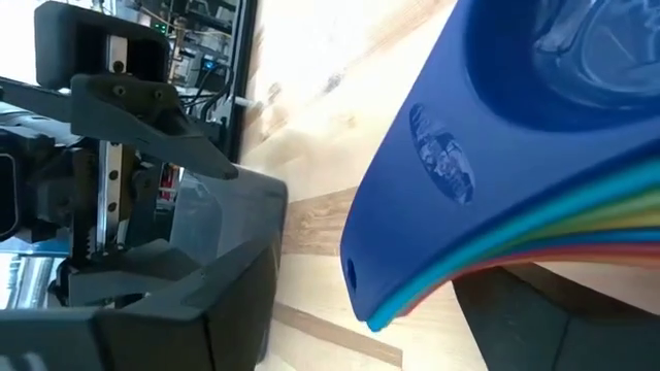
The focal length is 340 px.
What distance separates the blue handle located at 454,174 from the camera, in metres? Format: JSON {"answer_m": 0.063}
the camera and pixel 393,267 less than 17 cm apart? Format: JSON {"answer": true}
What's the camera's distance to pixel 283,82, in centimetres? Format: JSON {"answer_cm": 38.8}
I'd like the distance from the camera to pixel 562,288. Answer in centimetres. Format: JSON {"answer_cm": 6.7}
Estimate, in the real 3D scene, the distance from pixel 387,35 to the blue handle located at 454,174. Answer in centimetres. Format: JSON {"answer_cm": 19.1}
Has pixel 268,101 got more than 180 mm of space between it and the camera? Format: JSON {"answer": true}
